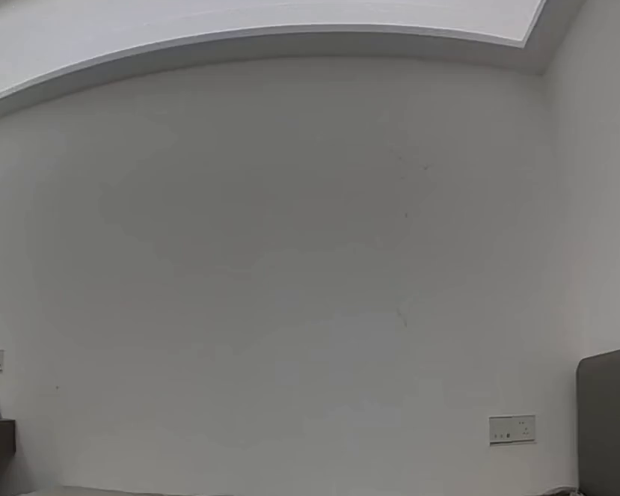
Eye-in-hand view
[INFO] nearer item, the spot at pixel (283,369) vs the spot at pixel (291,87): The spot at pixel (283,369).
[INFO] the spot at pixel (173,201) depth: 170 cm.
[INFO] the spot at pixel (563,378) camera range: 127 cm.
[INFO] distance camera to the spot at pixel (290,133): 175 cm.
[INFO] the spot at pixel (218,460) depth from viewpoint: 133 cm.
